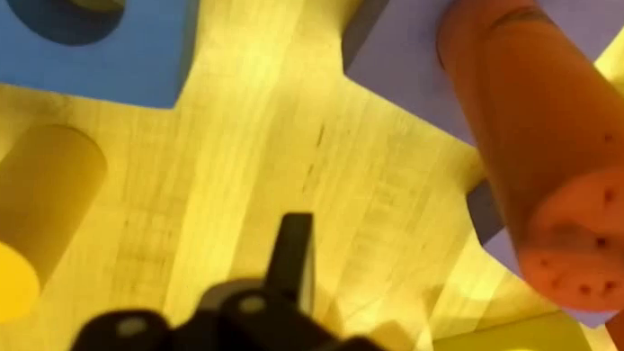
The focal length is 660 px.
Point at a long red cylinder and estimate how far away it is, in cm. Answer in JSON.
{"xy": [596, 195], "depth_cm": 12.0}
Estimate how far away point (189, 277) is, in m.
0.318
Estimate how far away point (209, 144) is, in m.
0.281
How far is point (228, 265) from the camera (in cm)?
31.6
